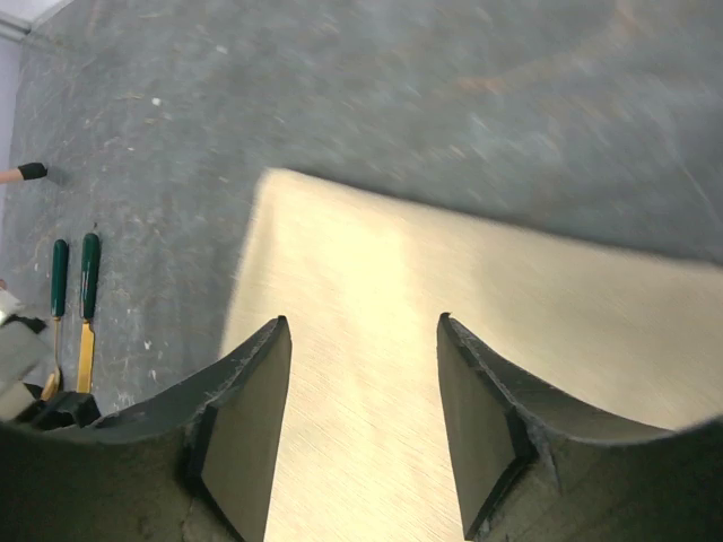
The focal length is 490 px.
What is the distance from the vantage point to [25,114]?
2.231 ft

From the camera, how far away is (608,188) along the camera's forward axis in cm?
17.1

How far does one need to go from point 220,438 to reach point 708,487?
0.07 m

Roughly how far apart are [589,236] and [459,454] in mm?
101

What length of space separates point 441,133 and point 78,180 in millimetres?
452

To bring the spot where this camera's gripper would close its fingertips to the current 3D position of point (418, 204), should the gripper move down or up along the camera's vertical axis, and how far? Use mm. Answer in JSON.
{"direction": "up", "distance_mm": 48}

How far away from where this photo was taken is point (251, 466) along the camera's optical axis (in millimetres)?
98

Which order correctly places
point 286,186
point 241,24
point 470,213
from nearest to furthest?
point 470,213
point 286,186
point 241,24

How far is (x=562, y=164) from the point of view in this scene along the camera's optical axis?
0.599 ft

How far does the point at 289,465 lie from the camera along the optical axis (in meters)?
0.27

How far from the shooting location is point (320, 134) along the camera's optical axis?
27.3 centimetres

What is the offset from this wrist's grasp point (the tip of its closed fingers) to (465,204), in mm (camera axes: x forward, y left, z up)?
(59, -44, 46)

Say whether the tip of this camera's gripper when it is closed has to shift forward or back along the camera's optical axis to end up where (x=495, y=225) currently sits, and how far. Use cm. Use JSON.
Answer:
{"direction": "forward", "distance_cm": 4.9}

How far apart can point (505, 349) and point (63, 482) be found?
6.72 inches

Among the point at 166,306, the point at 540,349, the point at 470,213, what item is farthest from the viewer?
the point at 166,306

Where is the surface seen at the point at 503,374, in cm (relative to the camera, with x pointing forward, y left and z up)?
(9.8, -2.9, -2.1)

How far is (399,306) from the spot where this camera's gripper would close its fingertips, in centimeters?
8.0

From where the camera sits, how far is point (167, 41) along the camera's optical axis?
0.41 meters

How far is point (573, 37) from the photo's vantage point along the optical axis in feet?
0.60

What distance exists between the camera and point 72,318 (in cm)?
50.2

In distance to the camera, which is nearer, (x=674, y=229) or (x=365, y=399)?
(x=674, y=229)

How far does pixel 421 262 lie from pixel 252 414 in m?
0.14

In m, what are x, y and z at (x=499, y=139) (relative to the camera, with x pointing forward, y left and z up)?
(0.200, -0.057, 0.054)

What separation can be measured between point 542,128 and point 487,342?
0.09 m

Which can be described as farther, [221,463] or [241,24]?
[241,24]

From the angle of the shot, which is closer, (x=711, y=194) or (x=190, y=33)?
(x=711, y=194)

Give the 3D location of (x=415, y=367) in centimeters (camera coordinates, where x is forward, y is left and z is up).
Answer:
(22.0, -2.4, -4.4)
